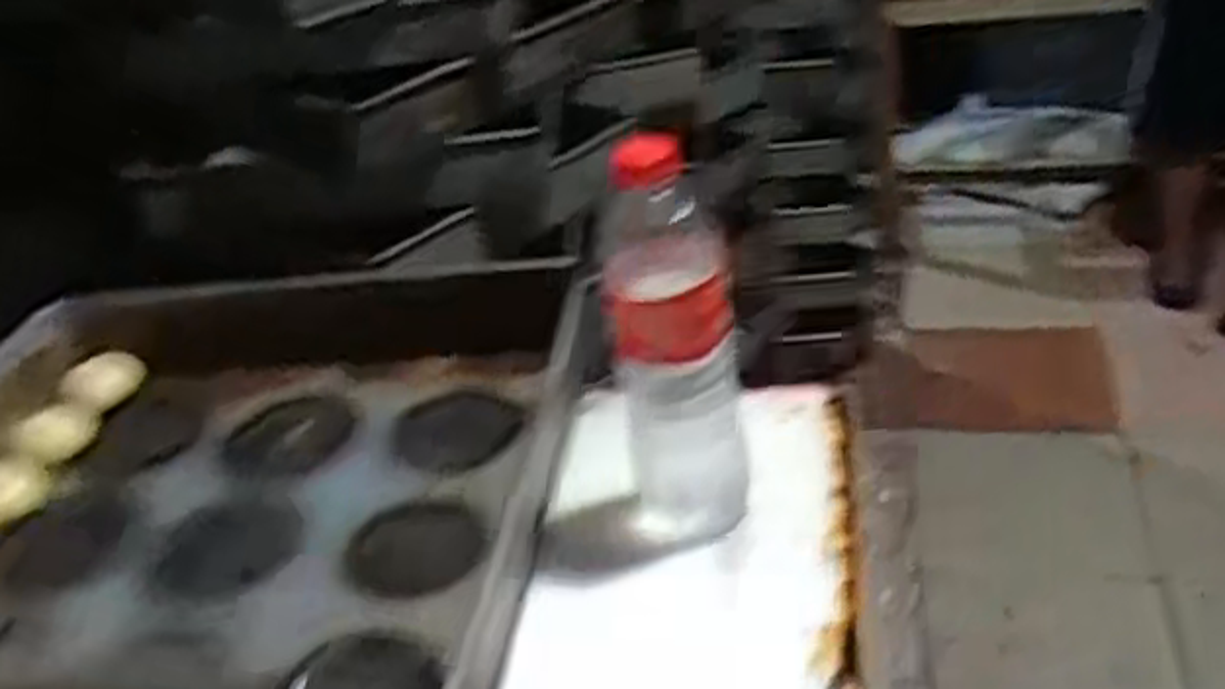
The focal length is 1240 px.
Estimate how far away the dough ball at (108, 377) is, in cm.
90.9
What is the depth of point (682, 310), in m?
0.638
